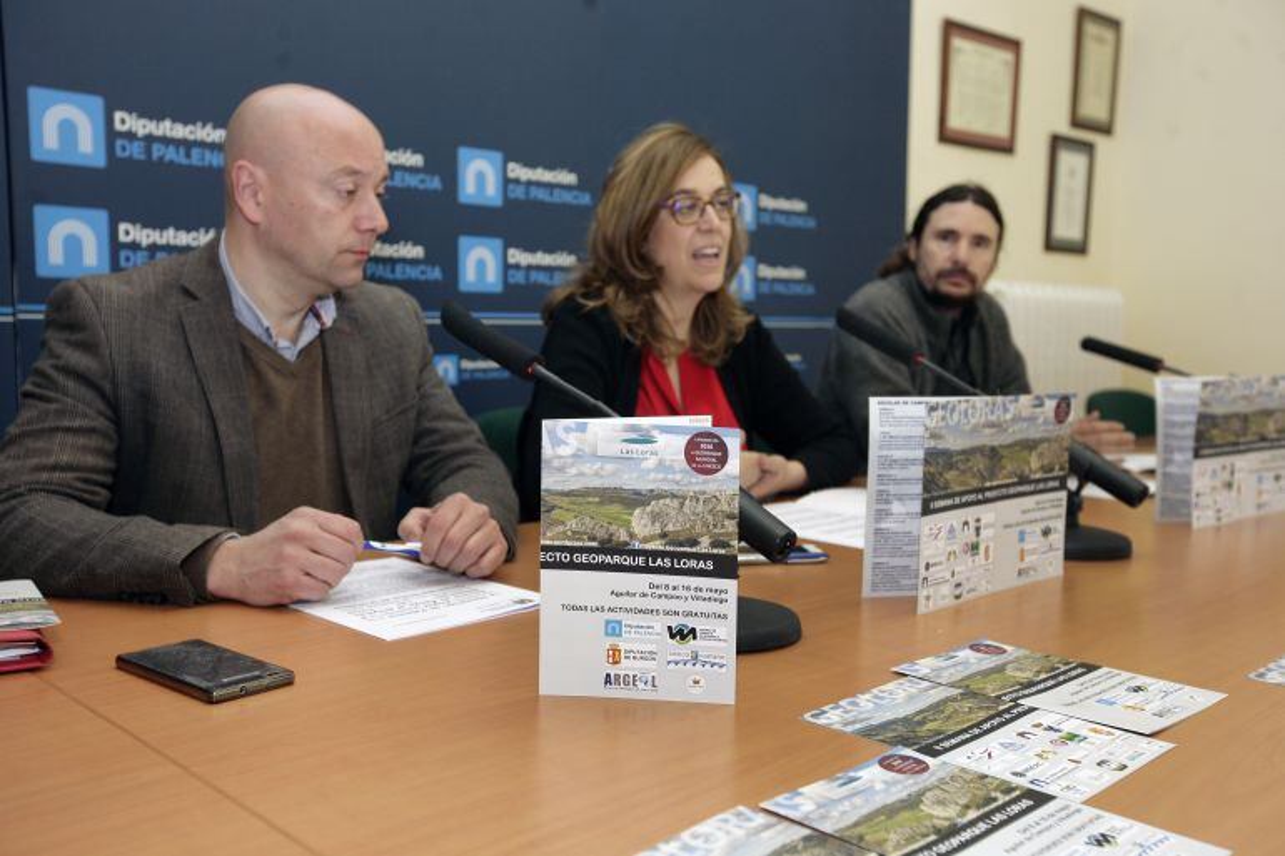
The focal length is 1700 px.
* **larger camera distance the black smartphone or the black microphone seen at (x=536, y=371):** The black microphone
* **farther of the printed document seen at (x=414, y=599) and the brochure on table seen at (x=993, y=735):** The printed document
